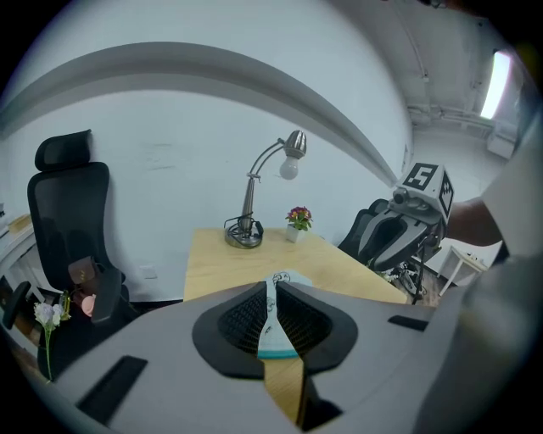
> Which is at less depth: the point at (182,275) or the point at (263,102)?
point at (263,102)
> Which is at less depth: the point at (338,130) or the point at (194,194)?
point at (194,194)
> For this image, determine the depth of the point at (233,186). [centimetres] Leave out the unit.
65.6
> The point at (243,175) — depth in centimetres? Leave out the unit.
65.9
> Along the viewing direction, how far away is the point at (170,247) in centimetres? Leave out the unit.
60.2
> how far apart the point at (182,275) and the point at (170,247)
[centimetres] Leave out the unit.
21.7
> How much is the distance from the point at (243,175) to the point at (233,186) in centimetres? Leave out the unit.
7.4
